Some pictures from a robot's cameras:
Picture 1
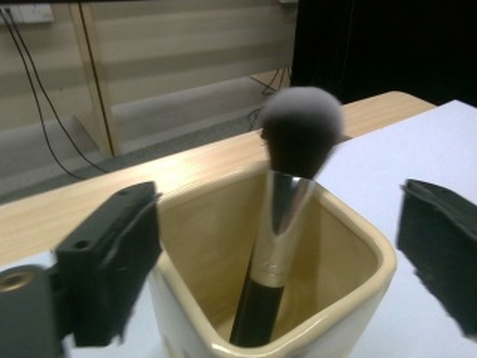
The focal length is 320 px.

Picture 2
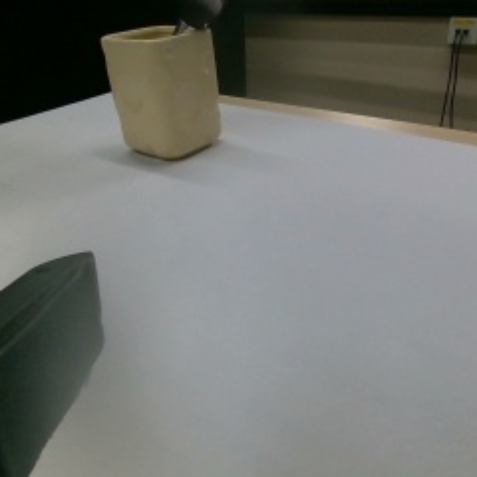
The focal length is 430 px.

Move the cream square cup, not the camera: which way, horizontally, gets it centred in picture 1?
left

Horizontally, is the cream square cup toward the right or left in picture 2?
left

